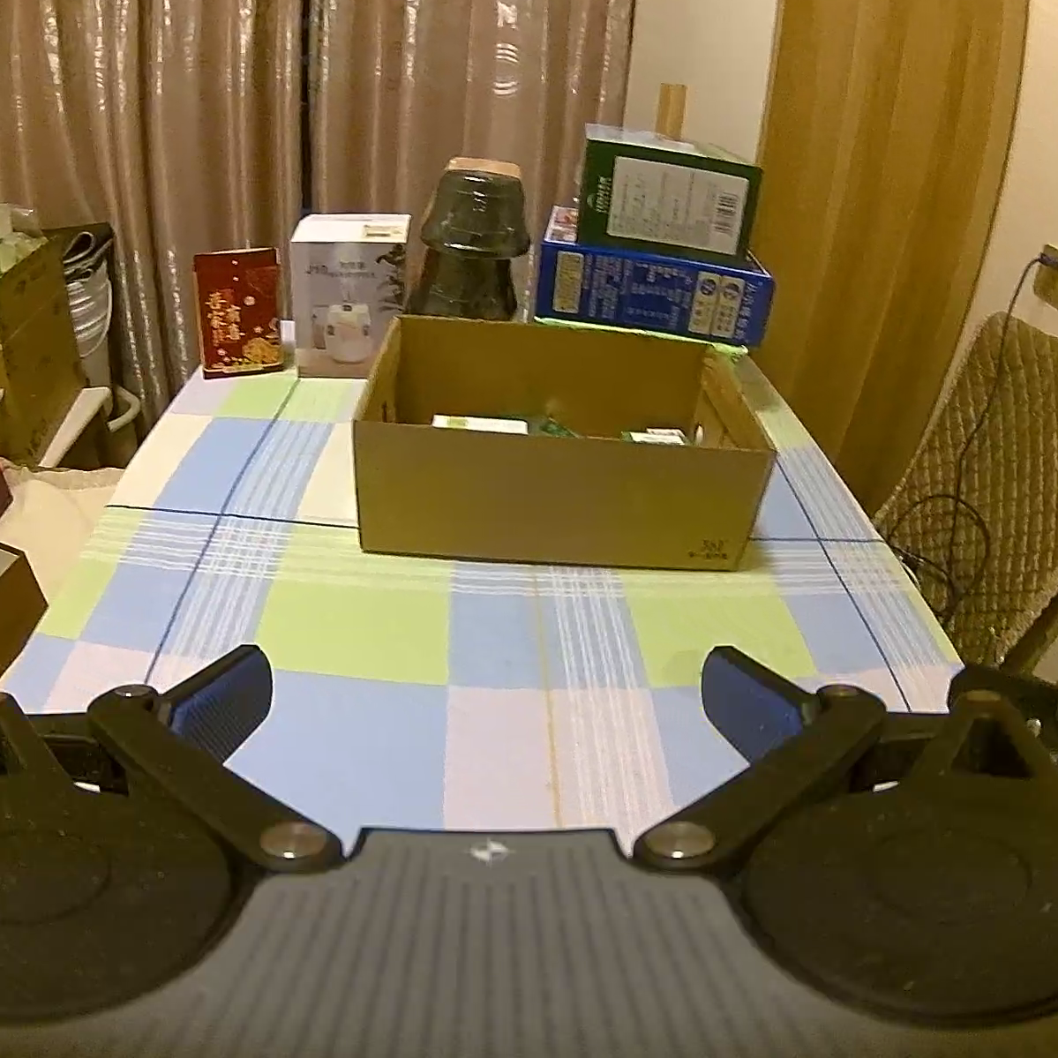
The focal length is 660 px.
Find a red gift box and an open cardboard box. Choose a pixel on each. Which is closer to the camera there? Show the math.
Red gift box: pixel (236, 312), depth ≈ 73.6 cm
Open cardboard box: pixel (554, 496), depth ≈ 51.8 cm
Comparison: 51.8 < 73.6
Closer: open cardboard box
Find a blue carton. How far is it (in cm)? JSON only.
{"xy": [657, 289], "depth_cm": 72.5}
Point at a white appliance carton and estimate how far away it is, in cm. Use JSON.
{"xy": [348, 294], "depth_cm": 74.0}
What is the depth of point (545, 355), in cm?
67.3
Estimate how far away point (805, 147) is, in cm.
79.2
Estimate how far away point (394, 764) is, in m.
0.393
